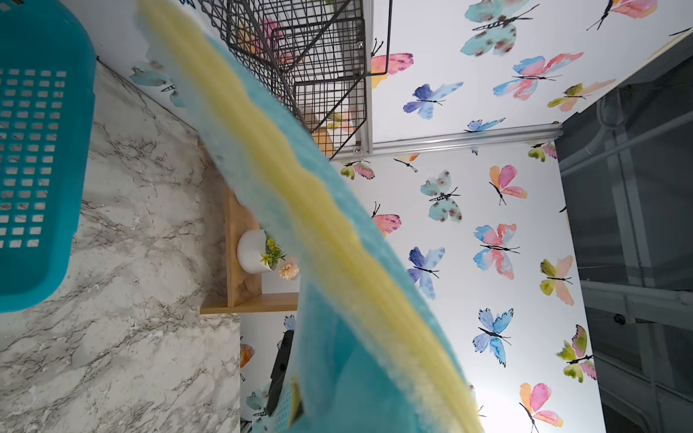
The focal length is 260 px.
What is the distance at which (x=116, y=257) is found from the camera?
0.39 meters

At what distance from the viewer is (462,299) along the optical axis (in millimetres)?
750

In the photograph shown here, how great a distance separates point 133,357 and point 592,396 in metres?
1.04

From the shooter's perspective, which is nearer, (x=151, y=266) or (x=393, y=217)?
(x=151, y=266)

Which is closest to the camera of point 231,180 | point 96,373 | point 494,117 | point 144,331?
point 231,180

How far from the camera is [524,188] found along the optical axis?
78.0 centimetres

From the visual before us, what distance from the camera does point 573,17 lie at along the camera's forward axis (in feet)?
1.43

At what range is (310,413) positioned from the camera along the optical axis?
6.6 centimetres

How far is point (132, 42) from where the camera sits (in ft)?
1.26

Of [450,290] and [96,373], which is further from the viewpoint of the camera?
[450,290]

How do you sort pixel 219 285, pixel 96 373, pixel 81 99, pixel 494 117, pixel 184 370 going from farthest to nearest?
pixel 494 117
pixel 219 285
pixel 184 370
pixel 96 373
pixel 81 99

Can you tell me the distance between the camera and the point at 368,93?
54.0 centimetres

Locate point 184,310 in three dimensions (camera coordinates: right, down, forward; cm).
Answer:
(-33.1, 17.9, 52.8)

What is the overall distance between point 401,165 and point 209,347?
2.244 ft

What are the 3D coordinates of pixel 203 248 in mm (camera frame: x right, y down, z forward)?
(-331, 69, 602)

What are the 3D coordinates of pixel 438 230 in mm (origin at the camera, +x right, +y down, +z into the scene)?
(269, 38, 782)

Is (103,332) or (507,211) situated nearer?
(103,332)

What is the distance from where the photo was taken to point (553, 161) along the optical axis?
2.576 feet

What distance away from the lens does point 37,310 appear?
294 mm

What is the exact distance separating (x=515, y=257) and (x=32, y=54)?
964 millimetres

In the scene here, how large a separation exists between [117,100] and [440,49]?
21.59 inches

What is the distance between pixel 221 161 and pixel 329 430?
0.07 meters

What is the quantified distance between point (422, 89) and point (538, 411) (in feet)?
2.69
